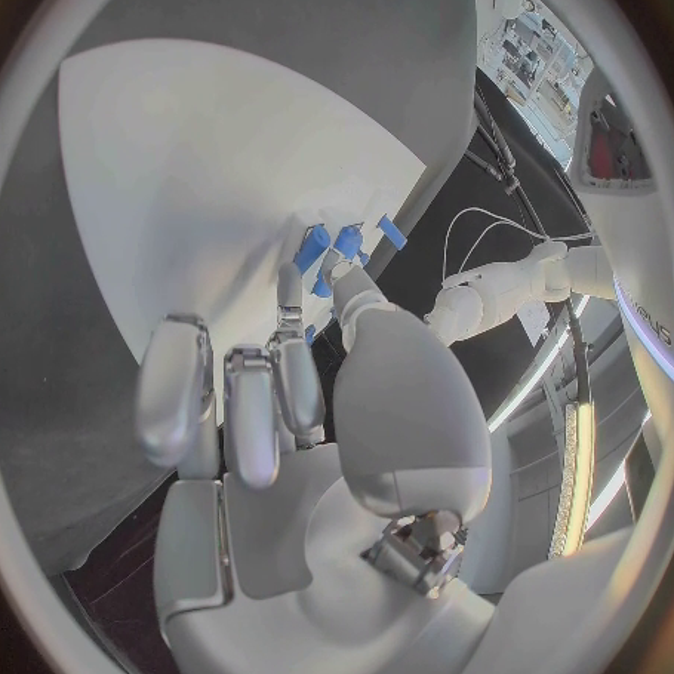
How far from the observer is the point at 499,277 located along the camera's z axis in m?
0.34

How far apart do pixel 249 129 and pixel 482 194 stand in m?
0.82

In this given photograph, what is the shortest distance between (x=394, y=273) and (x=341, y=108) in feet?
2.42

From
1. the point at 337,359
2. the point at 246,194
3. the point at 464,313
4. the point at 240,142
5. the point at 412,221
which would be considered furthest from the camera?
the point at 337,359

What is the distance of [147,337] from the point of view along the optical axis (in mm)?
76

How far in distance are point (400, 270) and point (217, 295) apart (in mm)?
755

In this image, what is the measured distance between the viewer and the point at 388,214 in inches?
10.72

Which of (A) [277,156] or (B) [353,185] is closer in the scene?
(A) [277,156]

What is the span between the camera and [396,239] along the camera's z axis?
0.24 m

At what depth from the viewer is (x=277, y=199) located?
0.10 metres

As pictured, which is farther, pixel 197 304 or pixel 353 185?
pixel 353 185

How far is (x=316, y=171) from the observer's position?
10.3cm

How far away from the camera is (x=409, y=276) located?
2.476ft

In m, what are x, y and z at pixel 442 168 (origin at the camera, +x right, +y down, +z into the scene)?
(0.254, -0.316, 0.372)

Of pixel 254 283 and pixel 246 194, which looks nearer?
pixel 246 194

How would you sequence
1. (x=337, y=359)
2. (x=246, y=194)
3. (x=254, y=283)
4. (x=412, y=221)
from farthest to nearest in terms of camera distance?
(x=337, y=359), (x=412, y=221), (x=254, y=283), (x=246, y=194)

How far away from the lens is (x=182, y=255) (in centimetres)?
7.0

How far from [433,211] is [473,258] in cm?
21.1

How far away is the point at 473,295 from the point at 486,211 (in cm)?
46.3

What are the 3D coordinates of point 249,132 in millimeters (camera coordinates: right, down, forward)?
(-34, -64, 58)

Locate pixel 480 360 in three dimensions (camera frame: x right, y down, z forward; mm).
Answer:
(786, 108, 936)

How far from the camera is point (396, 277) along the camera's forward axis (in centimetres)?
77.7

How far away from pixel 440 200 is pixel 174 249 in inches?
31.54
